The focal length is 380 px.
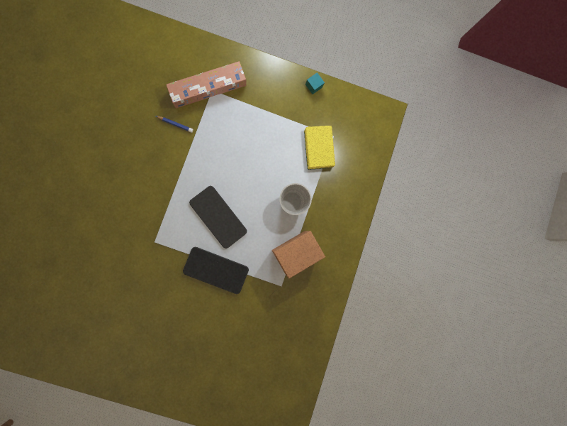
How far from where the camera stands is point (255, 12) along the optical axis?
1.89m

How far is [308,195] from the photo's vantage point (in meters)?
0.86

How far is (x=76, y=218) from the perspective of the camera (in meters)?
0.89

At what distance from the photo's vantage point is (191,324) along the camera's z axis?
895mm

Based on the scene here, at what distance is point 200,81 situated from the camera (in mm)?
887

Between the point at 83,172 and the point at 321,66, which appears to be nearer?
the point at 83,172

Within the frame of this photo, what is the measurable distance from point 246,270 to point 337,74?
53.60 inches

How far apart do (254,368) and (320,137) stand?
0.58m

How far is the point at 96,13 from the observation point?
36.00 inches

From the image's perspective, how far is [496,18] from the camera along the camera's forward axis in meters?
1.69

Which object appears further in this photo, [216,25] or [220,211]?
[216,25]

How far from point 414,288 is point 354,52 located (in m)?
1.24

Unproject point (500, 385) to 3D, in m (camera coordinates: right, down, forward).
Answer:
(1.094, 0.868, 1.896)

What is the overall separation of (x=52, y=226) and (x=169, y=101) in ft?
1.33

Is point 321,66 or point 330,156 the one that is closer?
point 330,156

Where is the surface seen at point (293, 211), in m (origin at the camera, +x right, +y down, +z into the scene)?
(0.023, -0.003, 0.898)

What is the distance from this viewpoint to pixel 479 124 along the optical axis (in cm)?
196.1
